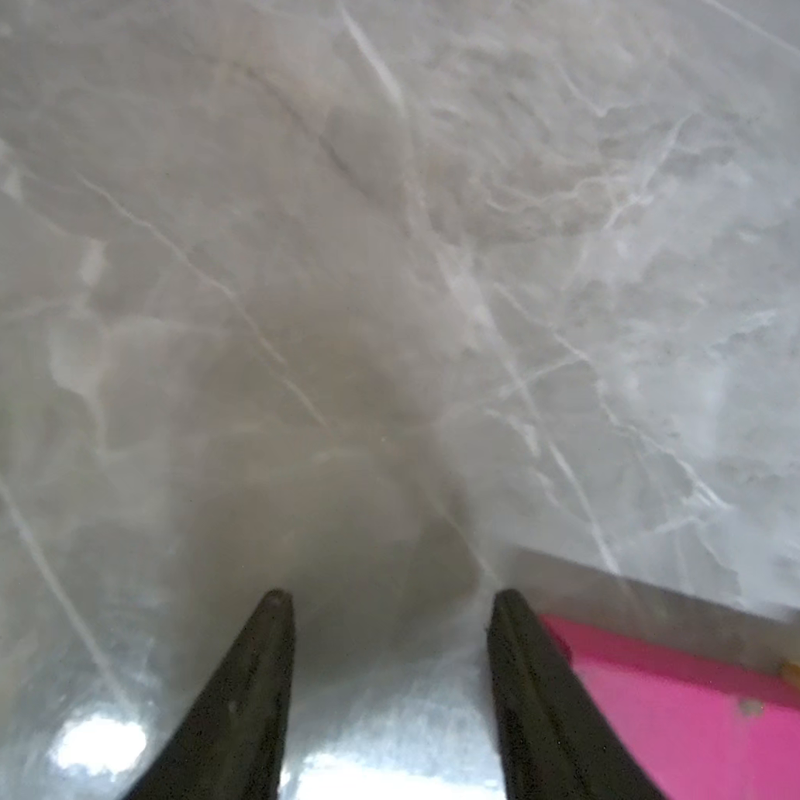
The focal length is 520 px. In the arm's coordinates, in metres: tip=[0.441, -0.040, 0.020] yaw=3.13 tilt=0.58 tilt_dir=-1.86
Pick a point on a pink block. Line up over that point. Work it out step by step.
Pink block: at (726, 736)
Going straight down, the gripper lands at: (384, 609)
Offset right in the image ~ 0.062 m
Offset up in the image ~ -0.021 m
Image right, in the arm's axes = (cos(yaw), sin(yaw)) = (cos(3.13), sin(3.13)) = (-1.000, 0.012)
Image up, in the arm's axes = (-sin(yaw), cos(yaw)) = (-0.012, -1.000)
Move = offset right * image right + offset up * image up = 0.062 * (-1.000, 0.012) + (-0.021) * (-0.012, -1.000) = (-0.062, 0.022) m
Target = tip + move = (0.441, -0.040) + (-0.062, 0.022) = (0.379, -0.018) m
Length of the move = sqrt((-0.062)**2 + 0.022**2) = 0.066 m
Already lined up (within 0.02 m)? 0.066 >= 0.02, so no
